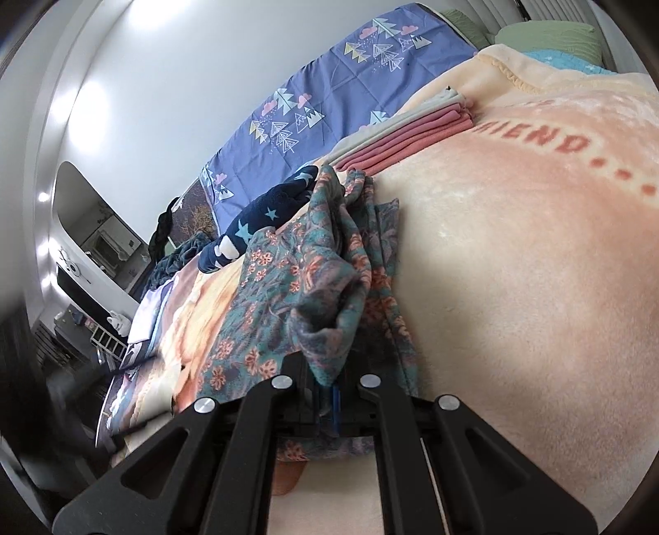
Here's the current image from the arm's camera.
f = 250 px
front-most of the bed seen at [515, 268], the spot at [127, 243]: the bed seen at [515, 268]
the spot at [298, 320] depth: 0.092 metres
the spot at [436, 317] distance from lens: 0.126 metres
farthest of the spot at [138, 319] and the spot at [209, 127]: the spot at [209, 127]
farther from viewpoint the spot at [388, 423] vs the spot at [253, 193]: the spot at [253, 193]
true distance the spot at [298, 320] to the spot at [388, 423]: 0.049 metres
